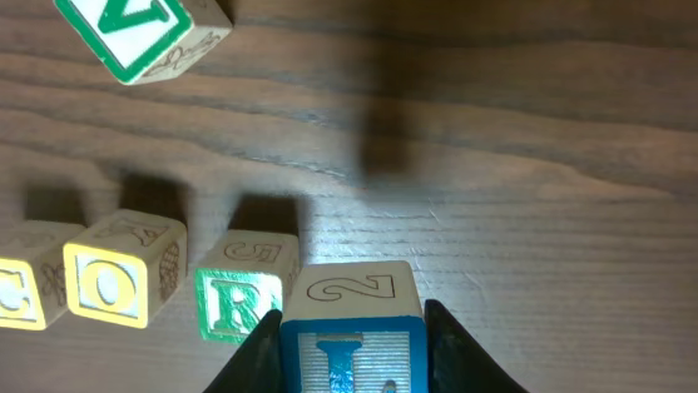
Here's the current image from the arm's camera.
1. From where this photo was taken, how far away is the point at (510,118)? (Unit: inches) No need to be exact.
5
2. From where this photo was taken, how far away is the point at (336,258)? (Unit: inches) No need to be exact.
6
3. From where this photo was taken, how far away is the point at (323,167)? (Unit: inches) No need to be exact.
6
